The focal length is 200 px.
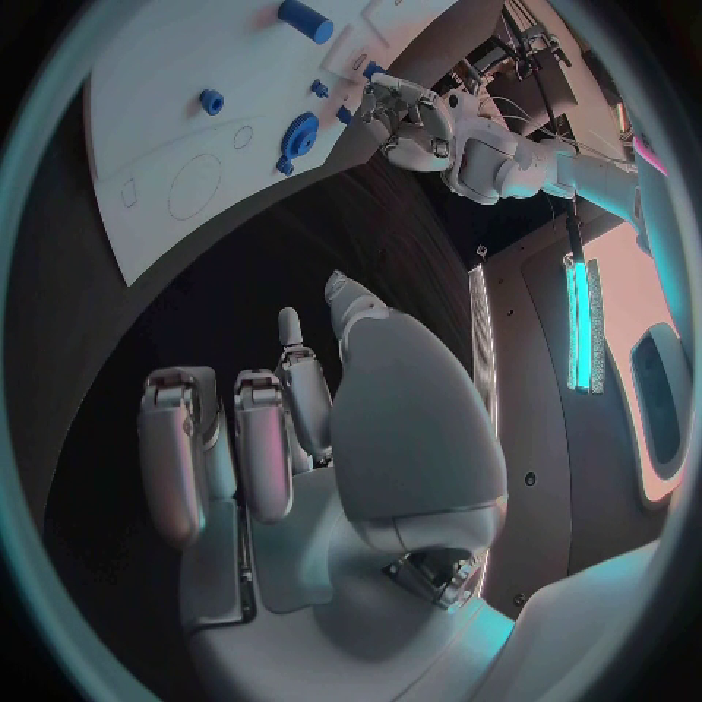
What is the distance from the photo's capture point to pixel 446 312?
1500 millimetres

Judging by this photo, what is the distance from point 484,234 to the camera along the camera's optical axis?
84.18 inches

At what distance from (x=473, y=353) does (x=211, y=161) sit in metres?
2.099

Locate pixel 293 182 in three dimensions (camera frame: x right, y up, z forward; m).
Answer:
(-0.103, 0.264, 0.326)

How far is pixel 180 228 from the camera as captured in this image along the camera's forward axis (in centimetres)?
15.3

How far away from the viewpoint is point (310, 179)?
0.377 m

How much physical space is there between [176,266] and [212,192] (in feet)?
0.329

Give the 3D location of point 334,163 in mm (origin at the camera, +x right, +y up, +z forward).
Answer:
(-30, 372, 406)

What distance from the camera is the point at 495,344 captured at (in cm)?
151.4

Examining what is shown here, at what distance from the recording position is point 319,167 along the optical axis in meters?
0.365

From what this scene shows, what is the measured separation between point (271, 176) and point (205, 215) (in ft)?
0.378

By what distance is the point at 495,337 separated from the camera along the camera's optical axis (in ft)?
5.111

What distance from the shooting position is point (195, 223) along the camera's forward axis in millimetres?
170

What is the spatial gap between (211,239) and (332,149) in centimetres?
29.3

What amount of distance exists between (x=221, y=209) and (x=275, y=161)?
3.67 inches

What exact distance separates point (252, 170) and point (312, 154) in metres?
0.144

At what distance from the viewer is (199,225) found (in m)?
0.191

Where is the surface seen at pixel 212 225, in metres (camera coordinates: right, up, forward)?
(-0.186, 0.139, 0.218)
